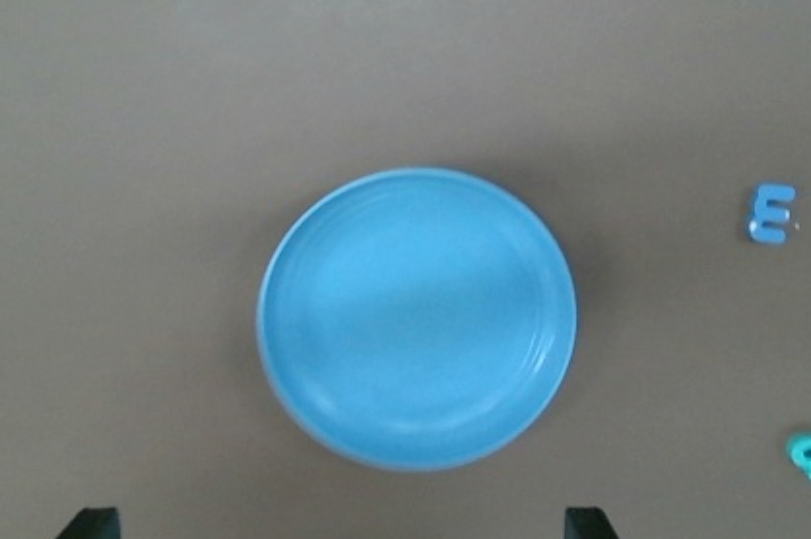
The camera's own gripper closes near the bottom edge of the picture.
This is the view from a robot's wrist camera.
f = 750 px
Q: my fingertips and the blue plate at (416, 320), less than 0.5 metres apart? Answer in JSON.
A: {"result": true}
